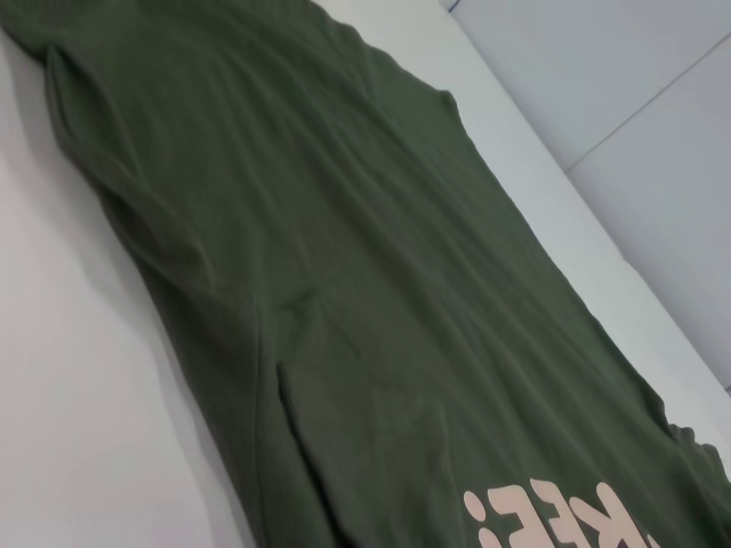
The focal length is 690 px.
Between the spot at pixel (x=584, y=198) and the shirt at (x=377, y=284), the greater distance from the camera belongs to the spot at pixel (x=584, y=198).
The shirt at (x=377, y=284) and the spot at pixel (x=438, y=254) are 10.0cm apart.
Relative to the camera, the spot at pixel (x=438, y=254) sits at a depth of 45.1cm.
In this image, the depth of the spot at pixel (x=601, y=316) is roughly 65.1cm.
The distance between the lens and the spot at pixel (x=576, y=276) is 68.3cm.
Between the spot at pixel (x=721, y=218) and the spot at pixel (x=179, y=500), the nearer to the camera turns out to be the spot at pixel (x=179, y=500).
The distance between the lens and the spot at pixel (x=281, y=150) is 38.6cm.
